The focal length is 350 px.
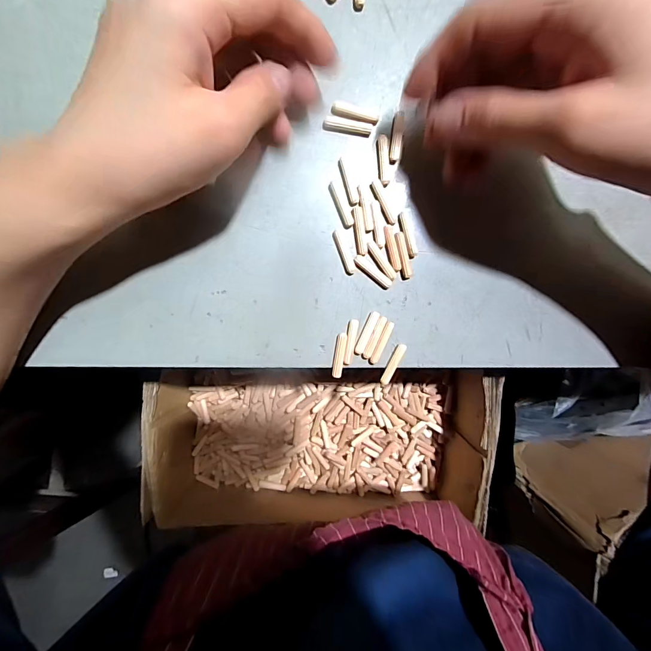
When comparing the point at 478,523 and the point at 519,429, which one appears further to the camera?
the point at 519,429

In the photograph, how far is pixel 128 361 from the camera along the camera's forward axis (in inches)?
8.82

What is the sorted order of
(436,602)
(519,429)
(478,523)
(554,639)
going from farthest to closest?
(519,429) > (478,523) > (436,602) > (554,639)

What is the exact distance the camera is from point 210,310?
0.744 feet

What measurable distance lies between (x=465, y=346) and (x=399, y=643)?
17.6 cm

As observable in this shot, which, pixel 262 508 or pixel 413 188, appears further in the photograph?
pixel 262 508

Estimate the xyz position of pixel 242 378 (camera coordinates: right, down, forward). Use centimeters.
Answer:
(-8.4, 5.4, 35.8)

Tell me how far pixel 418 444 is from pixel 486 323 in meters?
0.20

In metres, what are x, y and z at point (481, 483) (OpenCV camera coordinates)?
(0.136, 0.137, 0.306)

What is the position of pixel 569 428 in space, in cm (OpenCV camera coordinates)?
(44.0, 18.6, 63.5)

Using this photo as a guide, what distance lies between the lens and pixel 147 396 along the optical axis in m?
0.32

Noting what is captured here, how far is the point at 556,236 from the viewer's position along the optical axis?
0.792ft

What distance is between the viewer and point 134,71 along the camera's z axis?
133 mm

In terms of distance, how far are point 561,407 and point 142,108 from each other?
71.7cm

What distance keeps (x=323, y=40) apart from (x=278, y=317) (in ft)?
0.50

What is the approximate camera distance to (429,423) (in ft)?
1.20

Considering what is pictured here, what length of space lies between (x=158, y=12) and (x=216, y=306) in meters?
0.14

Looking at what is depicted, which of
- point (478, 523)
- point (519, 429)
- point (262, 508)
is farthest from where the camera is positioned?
point (519, 429)

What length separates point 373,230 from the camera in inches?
8.90

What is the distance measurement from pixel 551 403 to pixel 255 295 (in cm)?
62.7

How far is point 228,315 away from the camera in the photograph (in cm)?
22.8

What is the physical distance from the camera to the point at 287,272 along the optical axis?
22.8cm
